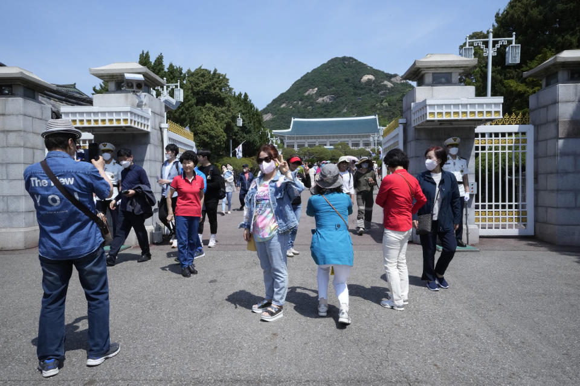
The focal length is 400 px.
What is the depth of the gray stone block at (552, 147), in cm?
795.7
